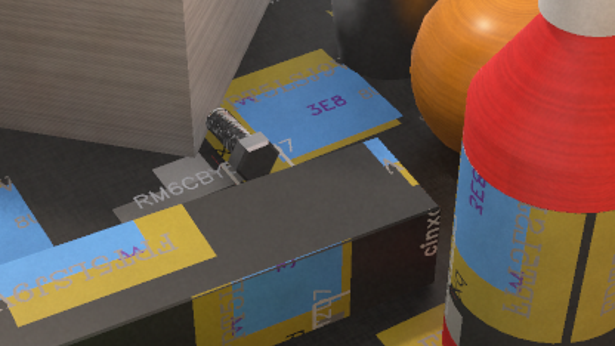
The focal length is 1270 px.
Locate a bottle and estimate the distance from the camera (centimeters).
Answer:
[559,190], 37.4 centimeters

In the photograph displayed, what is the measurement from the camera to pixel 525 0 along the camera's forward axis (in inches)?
19.63

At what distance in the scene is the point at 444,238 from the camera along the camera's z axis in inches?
19.99

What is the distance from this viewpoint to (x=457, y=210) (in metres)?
0.419

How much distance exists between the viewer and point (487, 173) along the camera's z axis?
0.388 metres

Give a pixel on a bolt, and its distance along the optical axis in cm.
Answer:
(243,145), 52.3 cm

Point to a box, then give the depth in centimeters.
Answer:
[182,286], 43.2 centimeters

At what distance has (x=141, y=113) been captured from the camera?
21.14 inches
